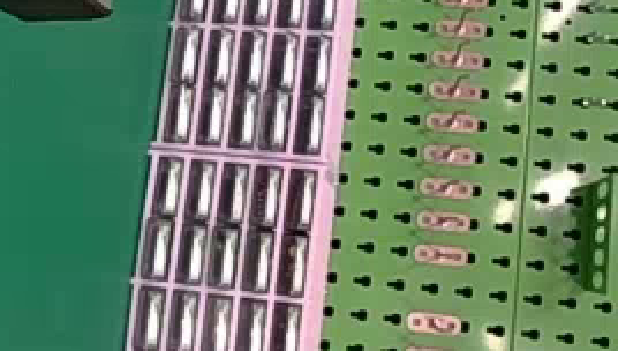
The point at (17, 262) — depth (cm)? It's 43.8 cm away.
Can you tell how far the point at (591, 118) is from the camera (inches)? That's 27.9 in.
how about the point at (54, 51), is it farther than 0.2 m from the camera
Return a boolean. True
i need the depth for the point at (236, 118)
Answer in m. That's 0.638 m.
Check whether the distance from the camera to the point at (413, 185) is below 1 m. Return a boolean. True
